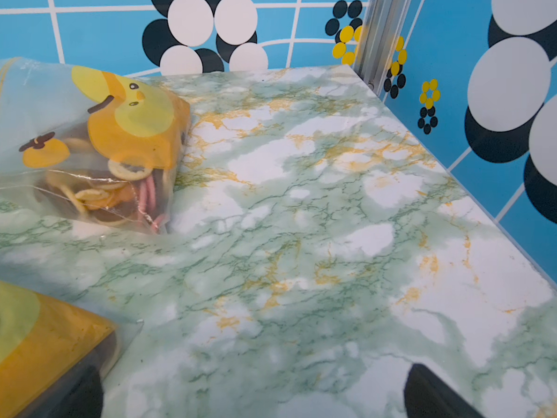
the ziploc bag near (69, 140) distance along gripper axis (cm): 15.7
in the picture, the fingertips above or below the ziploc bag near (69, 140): below
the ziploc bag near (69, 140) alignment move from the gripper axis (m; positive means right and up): (-0.128, 0.026)
